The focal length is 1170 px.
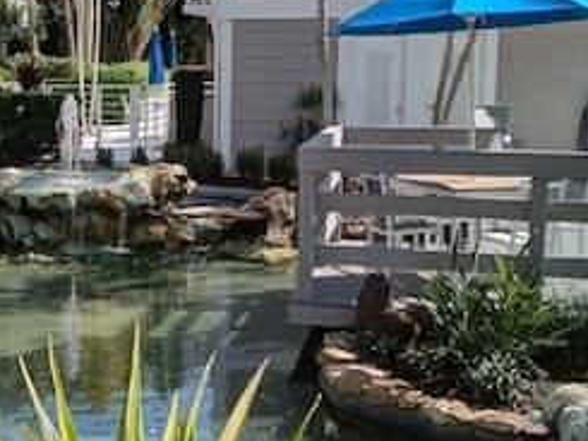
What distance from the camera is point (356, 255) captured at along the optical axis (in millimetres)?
8066

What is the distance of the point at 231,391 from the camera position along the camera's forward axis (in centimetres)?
780

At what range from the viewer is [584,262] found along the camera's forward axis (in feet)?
24.9

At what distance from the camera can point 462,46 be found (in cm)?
1579

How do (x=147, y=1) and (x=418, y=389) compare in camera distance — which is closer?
(x=418, y=389)

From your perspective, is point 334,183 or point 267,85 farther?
point 267,85

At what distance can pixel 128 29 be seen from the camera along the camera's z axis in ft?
124

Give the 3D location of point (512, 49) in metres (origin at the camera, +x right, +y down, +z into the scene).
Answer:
(2.87, -2.29, 16.10)

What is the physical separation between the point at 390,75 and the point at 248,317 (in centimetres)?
739

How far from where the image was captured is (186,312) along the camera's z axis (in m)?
10.0

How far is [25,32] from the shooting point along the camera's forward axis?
33.8m

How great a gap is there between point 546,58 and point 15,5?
46.0 feet

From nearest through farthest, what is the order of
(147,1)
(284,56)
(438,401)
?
(438,401), (284,56), (147,1)

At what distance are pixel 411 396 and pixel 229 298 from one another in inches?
157

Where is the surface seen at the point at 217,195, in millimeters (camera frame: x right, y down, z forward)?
(-1067, -350, 16227)

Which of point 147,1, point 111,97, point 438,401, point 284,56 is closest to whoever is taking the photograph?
point 438,401

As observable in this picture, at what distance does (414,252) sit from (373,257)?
0.90 ft

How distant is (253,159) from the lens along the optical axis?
17045mm

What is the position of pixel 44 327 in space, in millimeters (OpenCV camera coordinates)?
(-2035, 877, 9402)

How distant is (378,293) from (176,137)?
13.0 m

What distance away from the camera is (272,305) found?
10.3m

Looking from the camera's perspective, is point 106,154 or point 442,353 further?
point 106,154

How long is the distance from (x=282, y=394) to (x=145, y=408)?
91 centimetres
